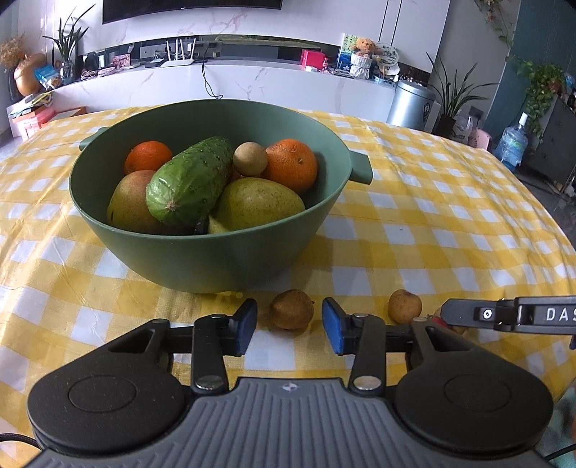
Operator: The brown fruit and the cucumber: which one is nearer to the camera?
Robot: the cucumber
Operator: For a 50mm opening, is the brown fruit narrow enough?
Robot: yes
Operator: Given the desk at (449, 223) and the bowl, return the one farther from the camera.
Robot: the desk
